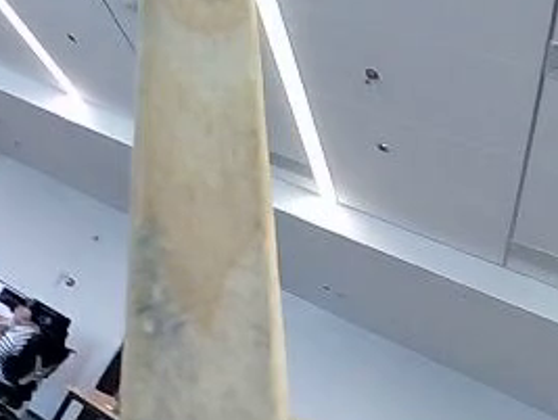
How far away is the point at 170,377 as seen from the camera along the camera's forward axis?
0.263 ft

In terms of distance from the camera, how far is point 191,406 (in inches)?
3.05

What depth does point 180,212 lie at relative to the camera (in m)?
0.093

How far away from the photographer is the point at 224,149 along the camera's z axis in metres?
0.101

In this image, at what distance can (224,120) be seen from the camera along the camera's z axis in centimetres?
10.4

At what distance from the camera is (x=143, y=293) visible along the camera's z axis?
0.285 feet

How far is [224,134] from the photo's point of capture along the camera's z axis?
0.103 metres

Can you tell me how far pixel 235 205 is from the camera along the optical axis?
0.095 metres

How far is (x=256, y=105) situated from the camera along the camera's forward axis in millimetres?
107
